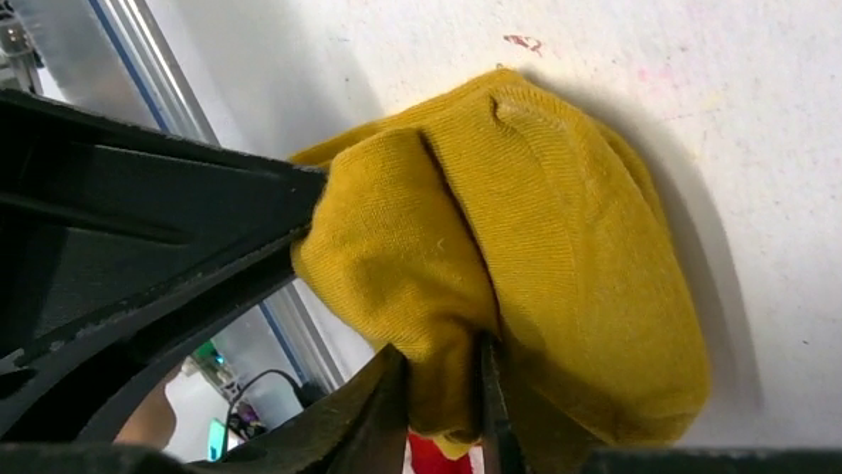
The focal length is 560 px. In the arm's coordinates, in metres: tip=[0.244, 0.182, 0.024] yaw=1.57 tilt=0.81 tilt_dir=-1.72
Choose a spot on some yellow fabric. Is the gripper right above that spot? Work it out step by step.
Yellow fabric: pixel (487, 209)
Spot straight below the gripper: (488, 316)
Gap right in the image ≈ 0.006 m
Gap up in the image ≈ 0.044 m
Image right, in the arm's axes = (cos(yaw), sin(yaw)) = (cos(1.57), sin(1.57)) = (0.001, 1.000)
Image up, in the arm's axes = (-sin(yaw), cos(yaw)) = (-1.000, 0.001)
Move = gap right · image right + gap up · image up = 0.006 · (0.001, 1.000) + 0.044 · (-1.000, 0.001) = (-0.044, 0.006) m
Goal = tip + move = (0.244, 0.182) + (-0.044, 0.006) = (0.200, 0.188) m
Distance to move = √((-0.044)² + 0.006²) = 0.044 m
Lined up (within 0.02 m)? 0.044 ≥ 0.02, so no
